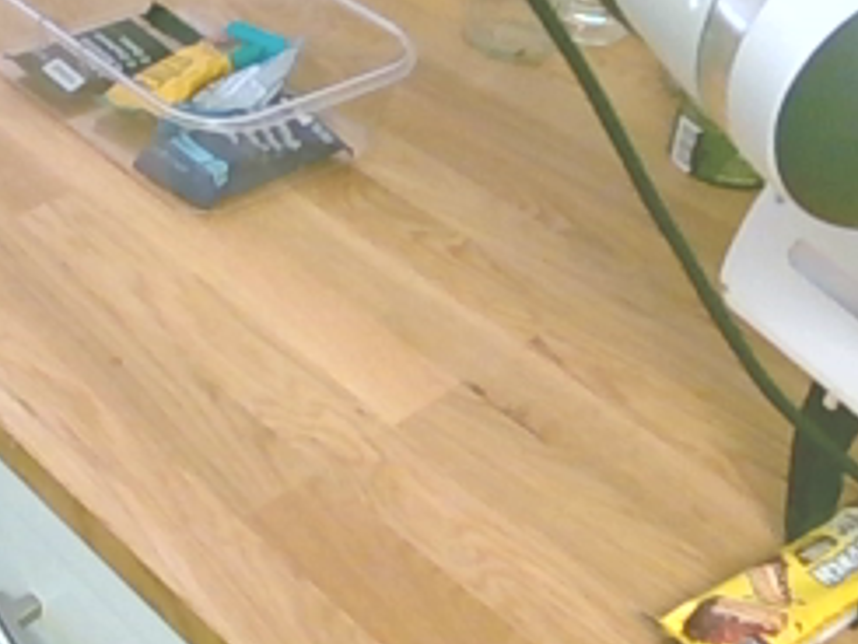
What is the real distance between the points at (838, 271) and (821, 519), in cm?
12.8
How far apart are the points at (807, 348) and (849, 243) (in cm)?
5.3
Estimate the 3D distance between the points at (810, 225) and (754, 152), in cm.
15.6
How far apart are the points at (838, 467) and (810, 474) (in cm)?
1.3
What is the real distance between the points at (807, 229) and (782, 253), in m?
0.02
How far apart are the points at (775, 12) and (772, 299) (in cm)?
21.4
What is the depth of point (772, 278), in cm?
56.2
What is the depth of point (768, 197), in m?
0.55
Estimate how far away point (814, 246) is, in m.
0.54
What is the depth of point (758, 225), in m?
0.56
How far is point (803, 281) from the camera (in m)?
0.55
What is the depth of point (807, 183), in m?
0.39
